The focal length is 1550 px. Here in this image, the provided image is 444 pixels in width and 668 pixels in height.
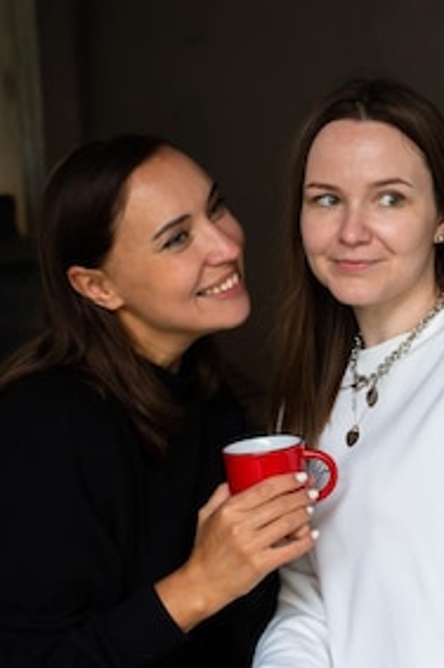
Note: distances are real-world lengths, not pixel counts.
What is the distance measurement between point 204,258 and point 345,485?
1.20 feet

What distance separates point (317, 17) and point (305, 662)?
9.22ft

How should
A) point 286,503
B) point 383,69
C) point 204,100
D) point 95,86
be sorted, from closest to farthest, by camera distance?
point 286,503
point 383,69
point 204,100
point 95,86

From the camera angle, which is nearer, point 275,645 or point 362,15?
point 275,645

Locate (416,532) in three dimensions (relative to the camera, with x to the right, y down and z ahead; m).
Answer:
(0.24, 0.25, 1.92)

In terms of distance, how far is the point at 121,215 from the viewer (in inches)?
82.6

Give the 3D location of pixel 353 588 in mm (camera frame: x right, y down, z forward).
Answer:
(168, 326, 1982)

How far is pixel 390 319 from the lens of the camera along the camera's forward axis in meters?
2.07

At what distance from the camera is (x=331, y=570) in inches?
79.4

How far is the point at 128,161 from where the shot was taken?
211 centimetres

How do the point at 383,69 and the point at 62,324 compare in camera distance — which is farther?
the point at 383,69

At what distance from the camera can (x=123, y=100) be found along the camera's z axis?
703 centimetres

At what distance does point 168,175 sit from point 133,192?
0.05 m

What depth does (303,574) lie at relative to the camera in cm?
207

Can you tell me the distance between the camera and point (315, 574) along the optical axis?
2078 millimetres

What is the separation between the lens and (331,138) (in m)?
2.03

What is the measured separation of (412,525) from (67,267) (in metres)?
0.59

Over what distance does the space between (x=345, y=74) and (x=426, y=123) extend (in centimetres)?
223

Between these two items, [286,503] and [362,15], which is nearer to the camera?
[286,503]

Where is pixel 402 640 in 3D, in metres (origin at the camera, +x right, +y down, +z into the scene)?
(0.22, 0.38, 1.91)

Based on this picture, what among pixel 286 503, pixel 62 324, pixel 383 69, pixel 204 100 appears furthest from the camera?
pixel 204 100

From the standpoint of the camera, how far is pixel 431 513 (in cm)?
191

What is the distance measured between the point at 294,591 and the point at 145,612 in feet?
1.03
